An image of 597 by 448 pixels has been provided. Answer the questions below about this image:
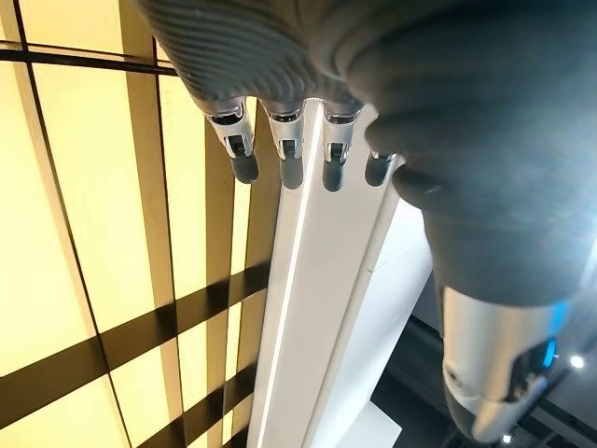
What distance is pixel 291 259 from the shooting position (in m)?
0.993

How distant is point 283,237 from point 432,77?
3.094 feet

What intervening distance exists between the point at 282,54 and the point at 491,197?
2.16 inches

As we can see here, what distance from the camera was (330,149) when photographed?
167 mm

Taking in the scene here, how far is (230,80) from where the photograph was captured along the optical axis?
0.079 meters

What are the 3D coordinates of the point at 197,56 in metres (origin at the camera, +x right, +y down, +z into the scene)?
(-0.026, -0.044, 0.070)

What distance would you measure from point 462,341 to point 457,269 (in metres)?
0.021

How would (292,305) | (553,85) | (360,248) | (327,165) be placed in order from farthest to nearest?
(292,305)
(360,248)
(327,165)
(553,85)

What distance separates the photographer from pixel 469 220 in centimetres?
5.3

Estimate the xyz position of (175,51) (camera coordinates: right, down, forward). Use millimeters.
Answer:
(-31, -45, 69)

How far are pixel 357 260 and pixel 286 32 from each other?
2.531ft

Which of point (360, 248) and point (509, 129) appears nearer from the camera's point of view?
point (509, 129)

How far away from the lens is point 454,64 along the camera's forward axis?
0.041 metres

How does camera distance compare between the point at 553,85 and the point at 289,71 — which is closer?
the point at 553,85

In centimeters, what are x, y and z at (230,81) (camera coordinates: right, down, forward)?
(-2.0, -4.4, 8.0)

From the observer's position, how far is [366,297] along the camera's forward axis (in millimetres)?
873

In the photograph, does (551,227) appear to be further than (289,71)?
No

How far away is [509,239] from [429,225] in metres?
0.014

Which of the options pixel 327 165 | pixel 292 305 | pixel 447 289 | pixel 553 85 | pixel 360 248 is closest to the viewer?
pixel 553 85

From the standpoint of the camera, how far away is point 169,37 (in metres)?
0.064

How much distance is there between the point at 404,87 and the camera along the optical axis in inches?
1.86

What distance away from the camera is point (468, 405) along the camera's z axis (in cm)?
8.5
